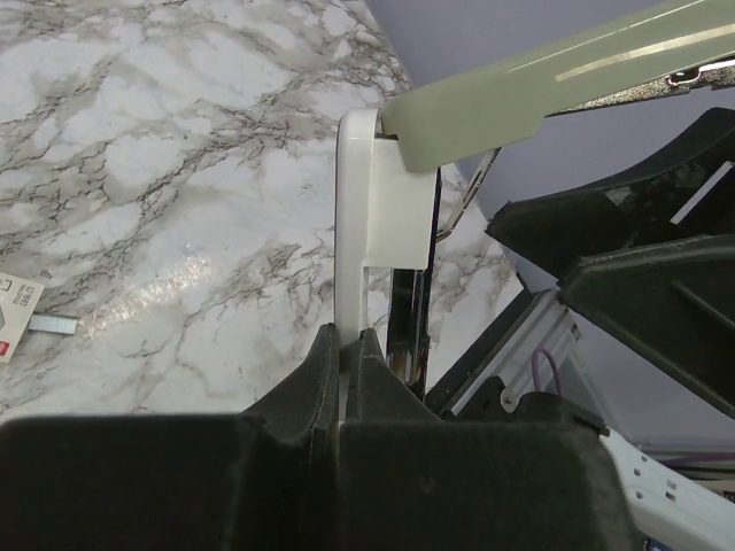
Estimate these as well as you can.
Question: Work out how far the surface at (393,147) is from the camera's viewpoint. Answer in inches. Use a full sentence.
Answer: The camera is separated from the surface at (393,147) by 4.7 inches.

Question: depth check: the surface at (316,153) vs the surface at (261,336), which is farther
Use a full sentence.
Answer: Between the surface at (316,153) and the surface at (261,336), the object deeper in the scene is the surface at (316,153).

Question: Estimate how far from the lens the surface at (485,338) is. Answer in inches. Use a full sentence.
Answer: The z-distance from the camera to the surface at (485,338) is 22.7 inches.

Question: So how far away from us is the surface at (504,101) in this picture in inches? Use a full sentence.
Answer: Measured from the camera, the surface at (504,101) is 4.3 inches away.

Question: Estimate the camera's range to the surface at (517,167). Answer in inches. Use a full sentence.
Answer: The depth at the surface at (517,167) is 24.7 inches.

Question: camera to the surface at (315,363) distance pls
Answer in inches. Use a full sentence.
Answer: In camera coordinates, the surface at (315,363) has a depth of 4.3 inches.

